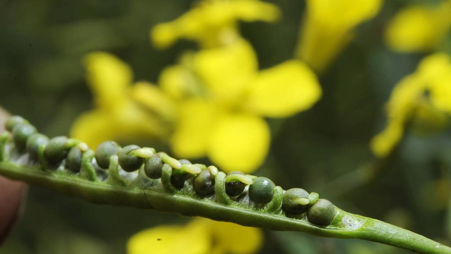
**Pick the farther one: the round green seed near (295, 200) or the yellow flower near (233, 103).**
The yellow flower lies farther out.

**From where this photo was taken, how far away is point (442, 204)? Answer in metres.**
0.094 metres.

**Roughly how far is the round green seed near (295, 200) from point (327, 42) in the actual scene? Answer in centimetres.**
My estimate is 4.2 centimetres.

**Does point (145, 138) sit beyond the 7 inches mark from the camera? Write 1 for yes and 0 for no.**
0

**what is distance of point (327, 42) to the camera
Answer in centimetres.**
Its depth is about 9.1 centimetres.

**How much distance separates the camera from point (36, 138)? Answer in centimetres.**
Depth: 6.2 centimetres.

